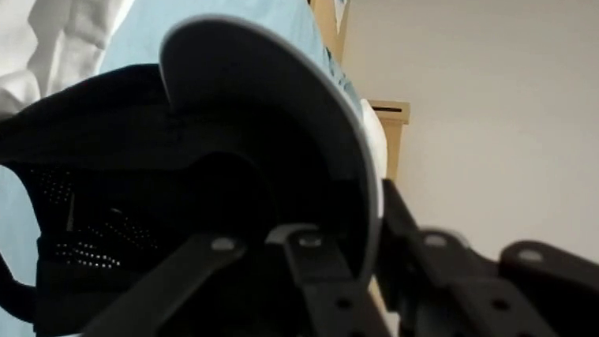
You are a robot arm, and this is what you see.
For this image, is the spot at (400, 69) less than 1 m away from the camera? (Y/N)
N.
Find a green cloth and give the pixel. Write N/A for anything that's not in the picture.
N/A
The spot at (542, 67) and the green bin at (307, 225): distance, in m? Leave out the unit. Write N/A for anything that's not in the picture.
N/A
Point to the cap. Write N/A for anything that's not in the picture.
(86, 122)
